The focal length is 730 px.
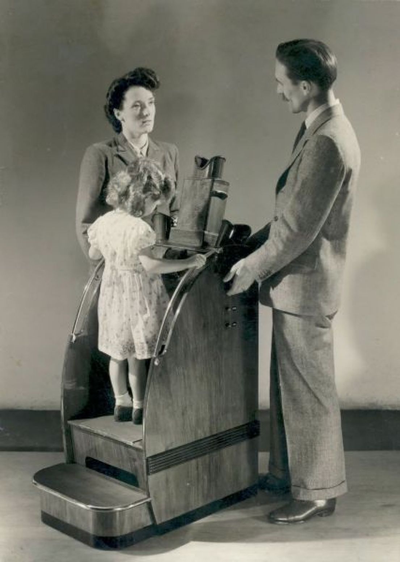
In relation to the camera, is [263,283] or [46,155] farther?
[46,155]

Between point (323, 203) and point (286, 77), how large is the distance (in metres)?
0.59

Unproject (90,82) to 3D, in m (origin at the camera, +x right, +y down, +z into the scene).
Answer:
(-0.63, -1.14, 4.18)

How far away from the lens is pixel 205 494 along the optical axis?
329 cm

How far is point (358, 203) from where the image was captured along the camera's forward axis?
431 centimetres

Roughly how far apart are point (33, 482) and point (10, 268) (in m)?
1.60

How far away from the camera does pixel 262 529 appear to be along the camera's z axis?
324cm

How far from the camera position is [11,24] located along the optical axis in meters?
4.13

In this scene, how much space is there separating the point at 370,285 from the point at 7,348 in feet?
7.43

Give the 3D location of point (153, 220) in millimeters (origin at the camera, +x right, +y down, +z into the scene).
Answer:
(-219, -286, 3436)

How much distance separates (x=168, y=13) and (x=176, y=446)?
7.97 feet

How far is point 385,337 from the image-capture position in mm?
4434

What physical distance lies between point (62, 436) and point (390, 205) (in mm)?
2291

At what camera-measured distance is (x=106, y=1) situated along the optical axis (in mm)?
4105

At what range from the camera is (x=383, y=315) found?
4418 mm

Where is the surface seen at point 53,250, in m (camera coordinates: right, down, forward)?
(-0.89, -0.18, 4.40)

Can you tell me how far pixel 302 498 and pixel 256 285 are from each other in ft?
3.28

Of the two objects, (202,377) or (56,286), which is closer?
(202,377)

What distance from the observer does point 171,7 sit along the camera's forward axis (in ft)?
13.4

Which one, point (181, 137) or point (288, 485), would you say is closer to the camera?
point (288, 485)

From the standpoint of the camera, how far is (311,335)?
322cm
